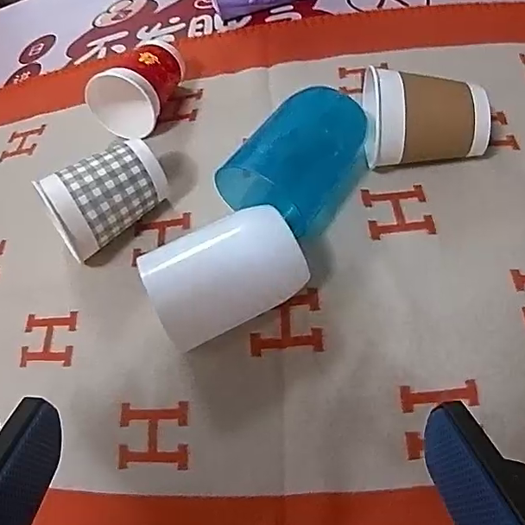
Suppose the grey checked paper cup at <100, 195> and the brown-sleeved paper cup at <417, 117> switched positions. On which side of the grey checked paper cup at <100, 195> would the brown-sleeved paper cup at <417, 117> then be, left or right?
left
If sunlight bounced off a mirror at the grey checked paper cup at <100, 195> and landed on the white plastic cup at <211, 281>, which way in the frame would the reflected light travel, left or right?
right
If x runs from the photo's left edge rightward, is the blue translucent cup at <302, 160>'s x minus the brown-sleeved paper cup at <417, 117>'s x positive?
no
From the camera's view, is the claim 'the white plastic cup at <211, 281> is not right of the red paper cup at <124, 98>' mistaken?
yes
